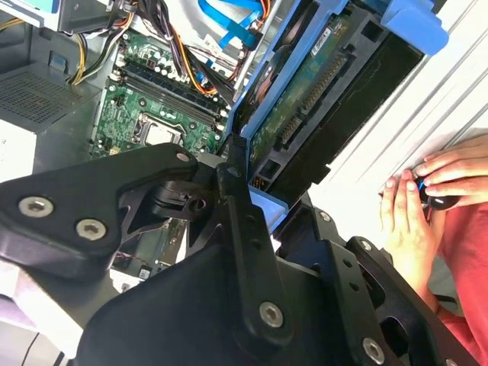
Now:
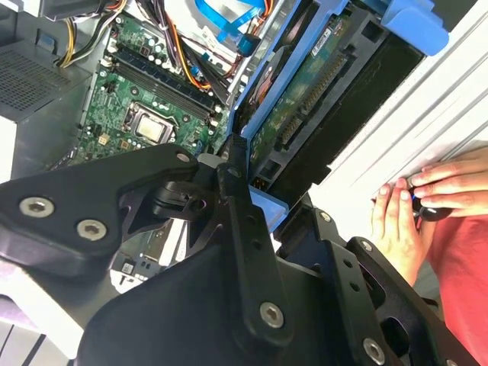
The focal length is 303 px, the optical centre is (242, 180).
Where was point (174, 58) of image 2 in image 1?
[180, 66]
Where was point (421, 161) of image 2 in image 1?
[423, 151]
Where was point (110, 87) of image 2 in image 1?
[119, 100]
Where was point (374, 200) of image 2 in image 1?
[381, 194]
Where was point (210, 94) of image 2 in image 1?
[215, 99]
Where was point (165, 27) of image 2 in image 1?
[171, 37]
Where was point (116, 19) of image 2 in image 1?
[123, 35]
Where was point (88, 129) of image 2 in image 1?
[100, 142]
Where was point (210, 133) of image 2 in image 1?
[217, 137]
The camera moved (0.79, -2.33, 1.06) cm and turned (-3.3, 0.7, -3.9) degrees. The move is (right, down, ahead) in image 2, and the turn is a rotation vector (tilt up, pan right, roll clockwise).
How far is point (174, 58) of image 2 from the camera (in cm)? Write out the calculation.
In image 1: (180, 66)
Lens distortion: small
Corrected for the turn = (180, 66) rotated by (3.3, -0.7, 3.9) degrees = (183, 41)
Parallax in y = 41 − 58 = -17 px
Pixels from centre = 41 − 180 = -139 px
Depth = (focal length × move down − pixels from centre × move ahead) / parallax = (303 × (-2.33) − (-139) × 1.06) / (-17) = (-705.99 − (-147.34)) / (-17) = -558.65 / (-17) = 32.9 cm
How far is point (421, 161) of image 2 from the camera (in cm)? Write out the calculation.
In image 1: (423, 151)
Lens distortion: small
Corrected for the turn = (423, 151) rotated by (3.3, -0.7, 3.9) degrees = (421, 146)
Parallax in y = 146 − 161 = -15 px
Pixels from centre = 146 − 180 = -34 px
Depth = (focal length × move down − pixels from centre × move ahead) / parallax = (303 × (-2.33) − (-34) × 1.06) / (-15) = (-705.99 − (-36.04)) / (-15) = -669.95 / (-15) = 44.7 cm
